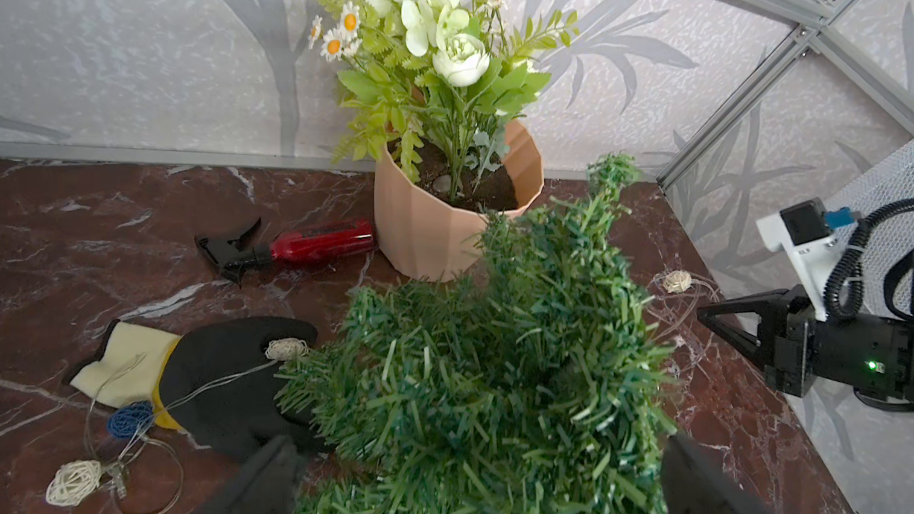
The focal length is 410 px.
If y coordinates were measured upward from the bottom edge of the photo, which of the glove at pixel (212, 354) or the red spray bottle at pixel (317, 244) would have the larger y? the red spray bottle
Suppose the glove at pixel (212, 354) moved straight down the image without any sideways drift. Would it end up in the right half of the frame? no
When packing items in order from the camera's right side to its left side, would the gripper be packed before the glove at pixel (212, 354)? yes
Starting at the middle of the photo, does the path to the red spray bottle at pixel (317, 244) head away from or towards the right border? away from
